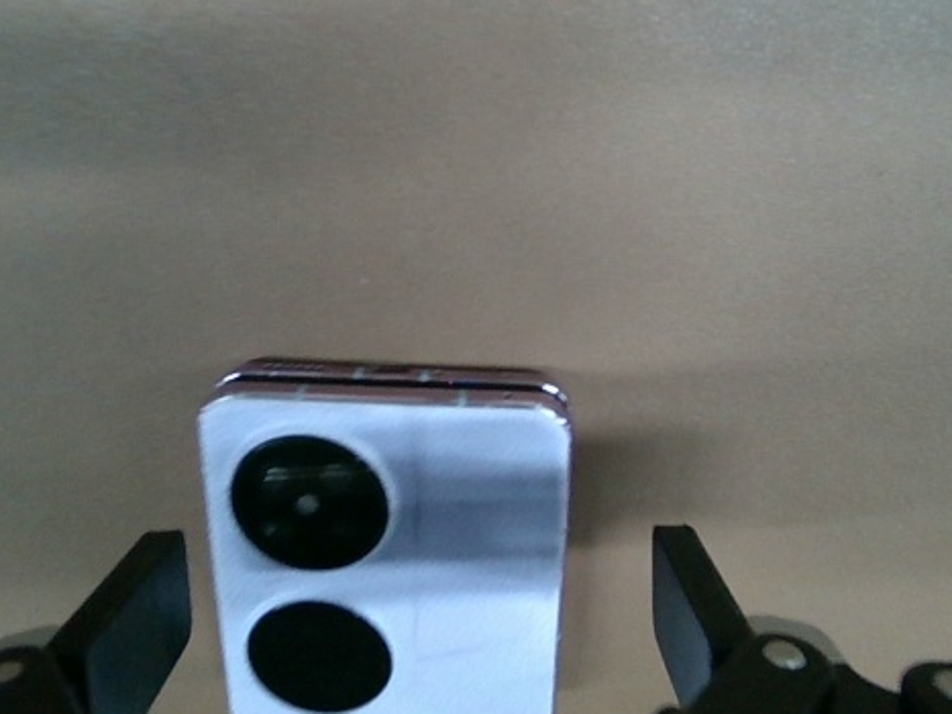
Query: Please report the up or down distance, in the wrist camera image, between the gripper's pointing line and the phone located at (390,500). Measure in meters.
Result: 0.01 m up
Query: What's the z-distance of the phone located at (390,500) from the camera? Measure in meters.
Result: 0.16 m
